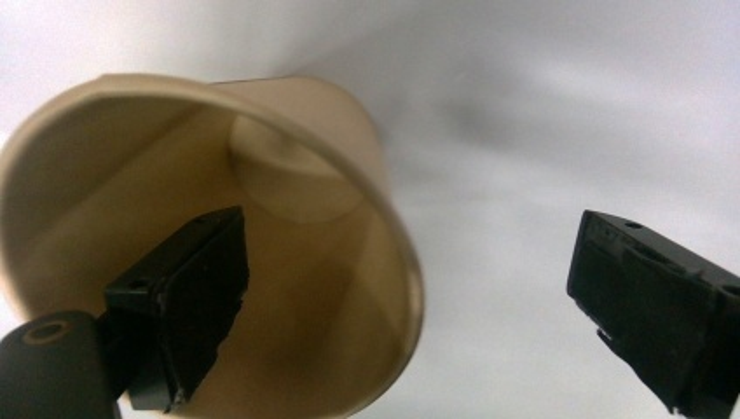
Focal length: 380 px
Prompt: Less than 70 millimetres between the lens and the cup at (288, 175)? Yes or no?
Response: No

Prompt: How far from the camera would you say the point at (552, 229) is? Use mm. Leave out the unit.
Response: 147

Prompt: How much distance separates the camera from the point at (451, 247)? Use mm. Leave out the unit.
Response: 154

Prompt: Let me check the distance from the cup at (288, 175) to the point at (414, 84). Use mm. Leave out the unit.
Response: 54

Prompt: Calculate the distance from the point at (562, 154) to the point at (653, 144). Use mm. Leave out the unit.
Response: 30

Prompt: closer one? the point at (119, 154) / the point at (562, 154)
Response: point at (119, 154)

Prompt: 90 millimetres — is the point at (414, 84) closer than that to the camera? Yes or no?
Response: No

